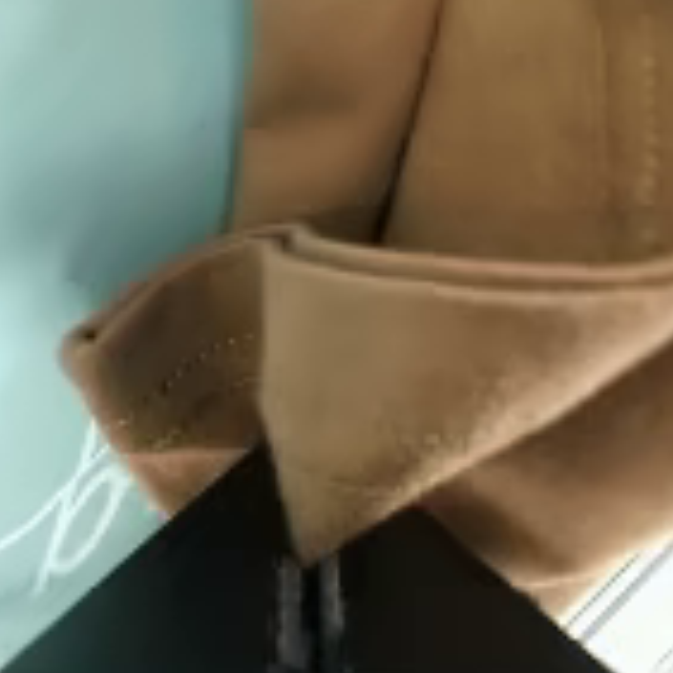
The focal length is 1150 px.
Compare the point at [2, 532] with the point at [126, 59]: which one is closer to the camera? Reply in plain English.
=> The point at [126, 59] is closer to the camera.
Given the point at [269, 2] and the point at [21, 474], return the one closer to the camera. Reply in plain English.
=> The point at [269, 2] is in front.
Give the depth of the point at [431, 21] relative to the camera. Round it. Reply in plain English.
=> Maybe 15 cm.
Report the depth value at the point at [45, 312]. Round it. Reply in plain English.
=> Its depth is about 16 cm.
